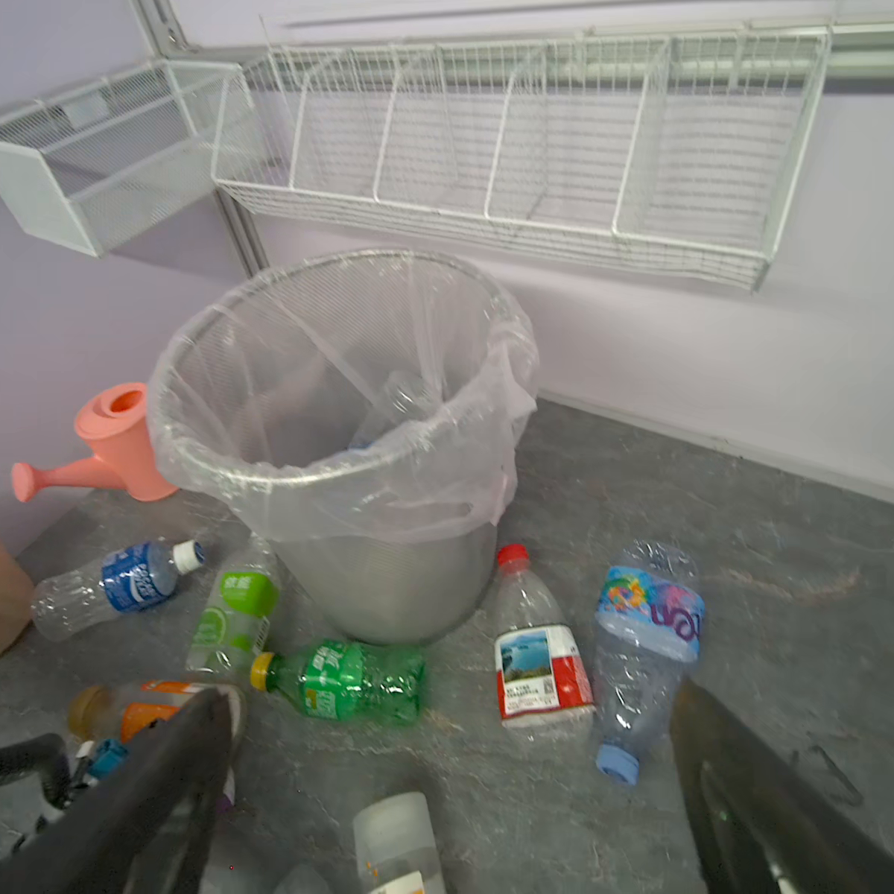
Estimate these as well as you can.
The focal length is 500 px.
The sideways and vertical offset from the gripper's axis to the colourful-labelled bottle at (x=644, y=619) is 17 cm to the right and 25 cm down.
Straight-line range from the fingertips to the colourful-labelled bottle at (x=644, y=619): 40 cm.
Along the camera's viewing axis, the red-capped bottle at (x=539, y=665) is 44 cm out.
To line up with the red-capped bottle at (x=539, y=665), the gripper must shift right.
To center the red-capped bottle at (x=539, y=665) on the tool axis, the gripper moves 8 cm to the right and 28 cm down.
